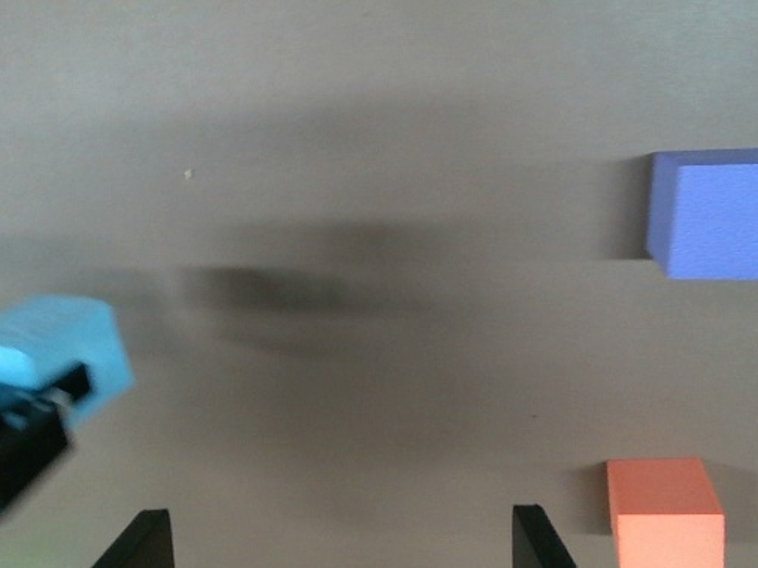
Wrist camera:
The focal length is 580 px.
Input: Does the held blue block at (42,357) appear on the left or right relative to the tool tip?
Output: left
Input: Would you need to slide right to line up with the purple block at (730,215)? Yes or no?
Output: yes
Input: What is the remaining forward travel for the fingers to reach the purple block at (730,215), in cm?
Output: about 13.6 centimeters
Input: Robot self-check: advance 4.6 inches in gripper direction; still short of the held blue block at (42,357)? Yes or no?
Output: yes
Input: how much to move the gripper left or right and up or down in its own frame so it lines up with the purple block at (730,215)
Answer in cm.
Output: right 18.9 centimeters; up 9.1 centimeters
